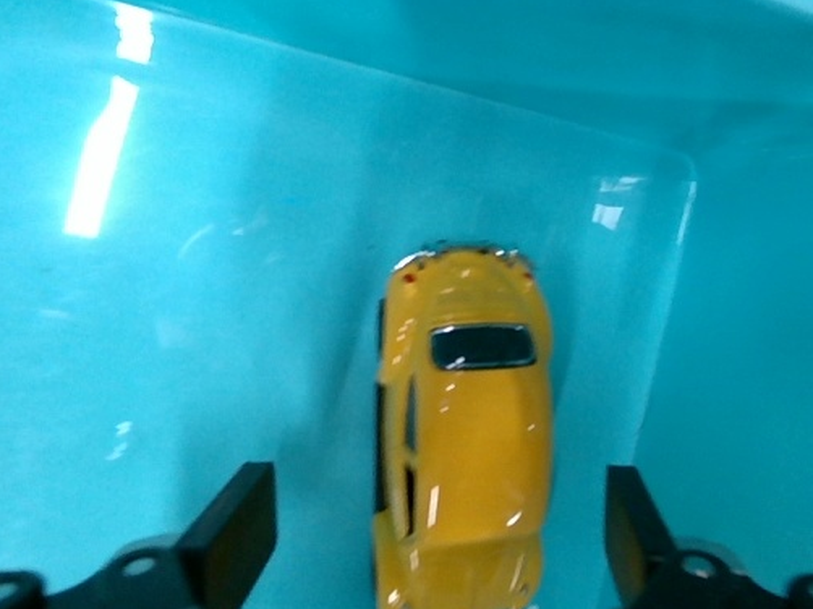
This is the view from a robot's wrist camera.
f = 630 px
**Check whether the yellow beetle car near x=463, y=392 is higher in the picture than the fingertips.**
yes

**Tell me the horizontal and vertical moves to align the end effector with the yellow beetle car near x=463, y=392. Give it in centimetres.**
right by 0.7 centimetres; up by 3.4 centimetres

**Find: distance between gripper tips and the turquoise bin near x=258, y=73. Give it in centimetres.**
around 11.6 centimetres

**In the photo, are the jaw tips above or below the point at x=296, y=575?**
above

